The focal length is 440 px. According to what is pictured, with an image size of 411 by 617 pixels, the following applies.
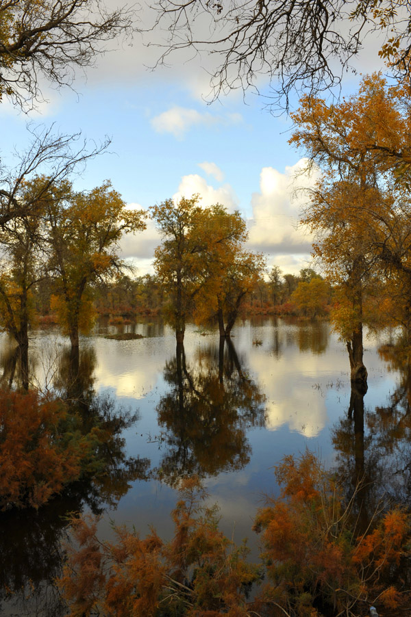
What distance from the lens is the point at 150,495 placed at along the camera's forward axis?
8.66 metres

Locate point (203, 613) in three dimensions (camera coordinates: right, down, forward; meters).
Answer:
(-0.02, 3.05, 4.34)

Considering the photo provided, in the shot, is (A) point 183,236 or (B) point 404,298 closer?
(B) point 404,298

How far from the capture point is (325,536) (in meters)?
5.08

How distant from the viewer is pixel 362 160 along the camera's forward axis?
12.0m

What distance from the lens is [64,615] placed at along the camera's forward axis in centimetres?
528

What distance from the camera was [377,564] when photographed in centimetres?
564

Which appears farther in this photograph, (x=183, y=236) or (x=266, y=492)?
(x=183, y=236)

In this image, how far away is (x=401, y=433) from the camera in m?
12.2

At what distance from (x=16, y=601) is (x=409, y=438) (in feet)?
33.0

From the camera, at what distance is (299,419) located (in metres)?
13.7

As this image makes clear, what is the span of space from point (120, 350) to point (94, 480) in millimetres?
22312

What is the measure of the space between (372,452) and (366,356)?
1752 cm

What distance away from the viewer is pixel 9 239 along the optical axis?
842 centimetres

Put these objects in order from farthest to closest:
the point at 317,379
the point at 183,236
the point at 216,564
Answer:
the point at 183,236, the point at 317,379, the point at 216,564

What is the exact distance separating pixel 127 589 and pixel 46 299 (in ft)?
66.9

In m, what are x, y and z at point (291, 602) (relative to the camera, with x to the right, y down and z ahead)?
(0.99, 3.40, 5.03)

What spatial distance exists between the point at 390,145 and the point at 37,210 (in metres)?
8.09

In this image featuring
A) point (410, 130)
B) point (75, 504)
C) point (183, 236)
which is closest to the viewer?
point (75, 504)

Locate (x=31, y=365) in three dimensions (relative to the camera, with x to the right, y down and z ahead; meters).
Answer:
(-9.08, 2.98, 22.67)

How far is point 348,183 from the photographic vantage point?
13.2 m

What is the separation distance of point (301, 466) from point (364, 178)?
9.22 metres

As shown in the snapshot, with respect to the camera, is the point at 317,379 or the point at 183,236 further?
the point at 183,236
